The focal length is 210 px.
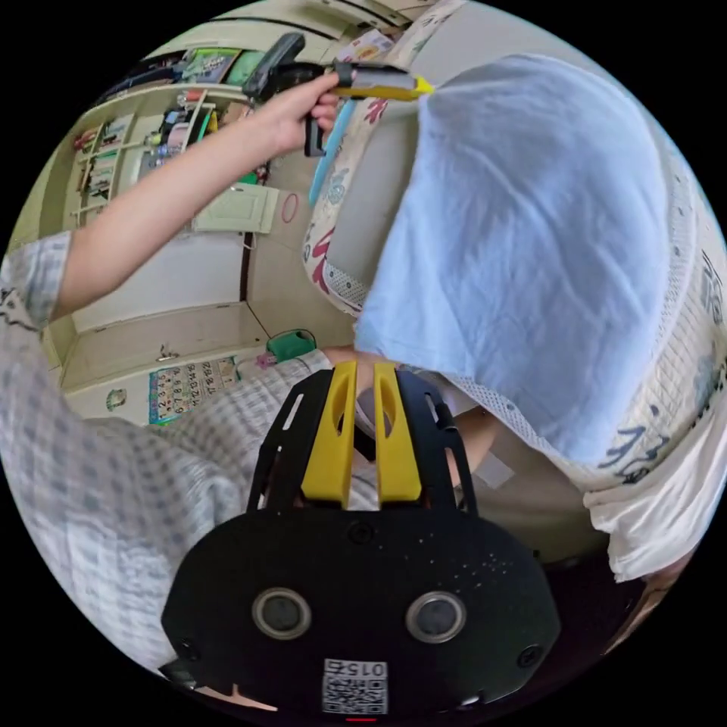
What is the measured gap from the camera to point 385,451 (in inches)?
2.82

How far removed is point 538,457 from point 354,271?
33.85 inches

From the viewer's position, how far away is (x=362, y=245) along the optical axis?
24.9 centimetres

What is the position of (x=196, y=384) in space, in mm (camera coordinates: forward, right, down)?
(1153, -1120, 102)

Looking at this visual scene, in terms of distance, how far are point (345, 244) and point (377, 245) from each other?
5.3cm

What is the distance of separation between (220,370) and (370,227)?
4.980ft

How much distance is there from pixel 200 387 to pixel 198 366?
8.43 inches

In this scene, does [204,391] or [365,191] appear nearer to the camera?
[365,191]

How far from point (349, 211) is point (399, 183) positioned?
7.8cm

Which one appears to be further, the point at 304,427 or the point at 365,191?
the point at 365,191

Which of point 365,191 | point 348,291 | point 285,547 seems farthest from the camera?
point 348,291

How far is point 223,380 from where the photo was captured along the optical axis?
127.5 cm

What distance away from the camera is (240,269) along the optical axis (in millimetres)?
2180

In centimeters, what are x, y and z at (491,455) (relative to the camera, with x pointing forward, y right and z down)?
(72.3, 50.8, 34.6)

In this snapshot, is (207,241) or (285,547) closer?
(285,547)

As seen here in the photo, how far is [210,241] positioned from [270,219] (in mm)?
877

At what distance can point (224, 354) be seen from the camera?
1.424m

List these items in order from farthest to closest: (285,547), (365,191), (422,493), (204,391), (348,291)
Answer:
(204,391) → (348,291) → (365,191) → (422,493) → (285,547)

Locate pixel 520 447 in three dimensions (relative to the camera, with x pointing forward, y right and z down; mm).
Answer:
(634, 579, 290)

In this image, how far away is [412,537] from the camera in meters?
0.043

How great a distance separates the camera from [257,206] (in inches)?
55.79

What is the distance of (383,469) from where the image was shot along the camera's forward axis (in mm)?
66

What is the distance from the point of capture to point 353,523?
0.152ft
